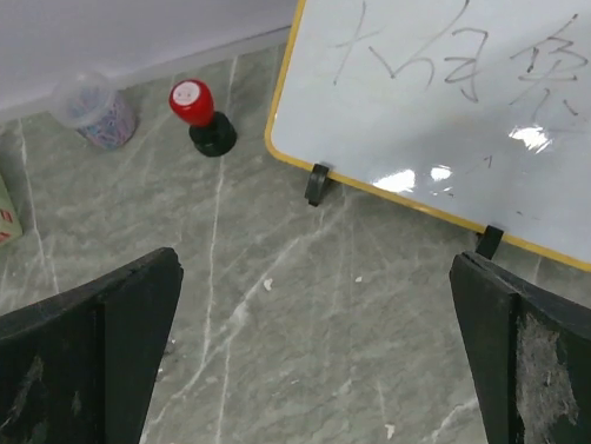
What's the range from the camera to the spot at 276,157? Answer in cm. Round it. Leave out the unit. 41
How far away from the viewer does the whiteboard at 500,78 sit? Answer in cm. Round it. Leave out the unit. 33
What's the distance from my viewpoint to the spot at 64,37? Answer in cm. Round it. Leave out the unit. 48
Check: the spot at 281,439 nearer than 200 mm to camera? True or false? False.
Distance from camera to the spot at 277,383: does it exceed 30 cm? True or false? True.
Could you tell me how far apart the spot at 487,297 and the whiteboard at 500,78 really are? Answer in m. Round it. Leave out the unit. 0.27
